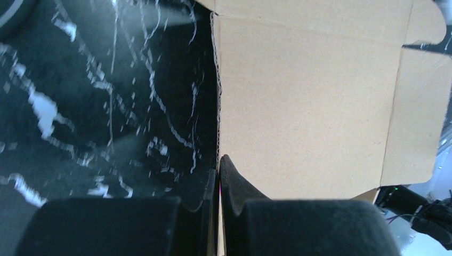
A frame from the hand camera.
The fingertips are 57mm off the work surface.
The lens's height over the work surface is 168mm.
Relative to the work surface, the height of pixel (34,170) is 0mm.
